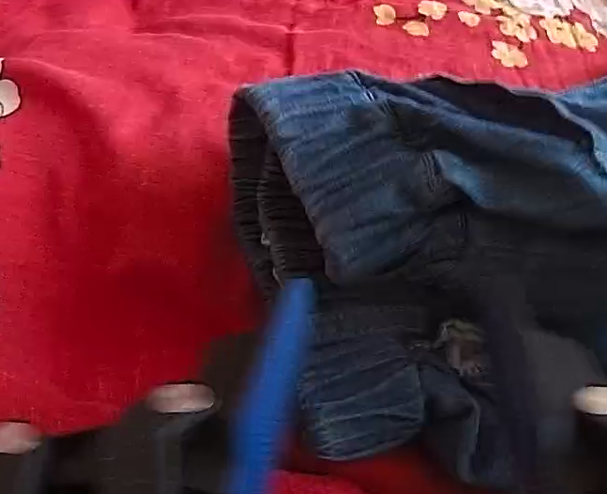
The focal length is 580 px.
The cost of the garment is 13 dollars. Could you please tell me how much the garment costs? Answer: The garment costs 13 dollars.
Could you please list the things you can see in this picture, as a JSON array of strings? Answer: ["denim garment", "red fabric with flowers", "blurry blue strip", "dark gripper parts with pale tips"]
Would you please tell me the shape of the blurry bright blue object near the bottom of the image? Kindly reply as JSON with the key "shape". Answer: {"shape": "long, narrow strip"}
Can you tell how far the red floral bedspread seen at 202,4 is from the camera in centimetres? Reply in plain English. Answer: Close to 30.5 cm.
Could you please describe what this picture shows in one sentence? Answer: A dark blue denim garment with a gathered edge lies on a red fabric with a floral pattern, while dark, blurry gripper parts and a blue strip appear in the foreground.
